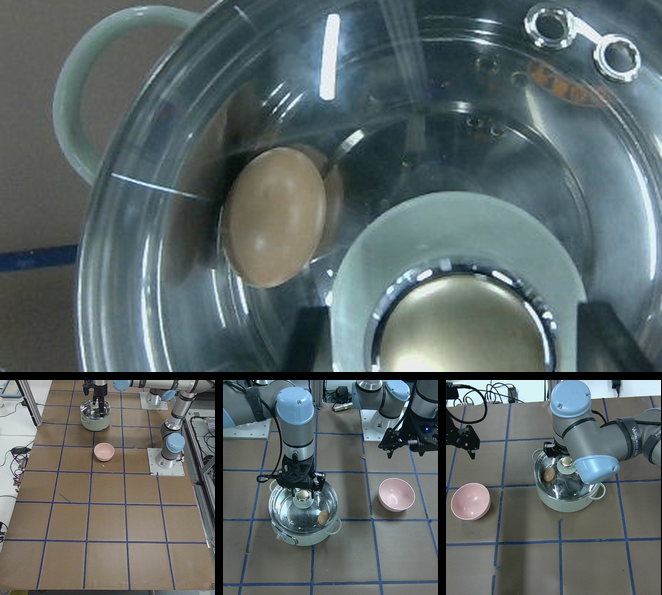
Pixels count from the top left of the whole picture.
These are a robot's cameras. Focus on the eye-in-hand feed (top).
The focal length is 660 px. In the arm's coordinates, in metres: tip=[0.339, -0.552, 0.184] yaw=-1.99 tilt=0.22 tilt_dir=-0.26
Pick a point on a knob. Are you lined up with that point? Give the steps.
Knob: at (464, 357)
Where the gripper would land: (451, 336)
Offset right in the image: about 0.003 m
Offset up in the image: about -0.002 m
Image right, in the arm's axes = (cos(yaw), sin(yaw)) = (cos(-1.99), sin(-1.99)) = (-0.407, -0.913)
Image up, in the arm's axes = (-sin(yaw), cos(yaw)) = (0.913, -0.407)
Move = offset right * image right + offset up * image up = 0.003 * (-0.407, -0.913) + (-0.002) * (0.913, -0.407) = (-0.003, -0.002) m
New position = tip + move = (0.339, -0.552) + (-0.003, -0.002) = (0.336, -0.554) m
Distance to move = sqrt((-0.003)^2 + (-0.002)^2) = 0.004 m
Lined up (within 0.02 m)? 0.004 < 0.02, so yes
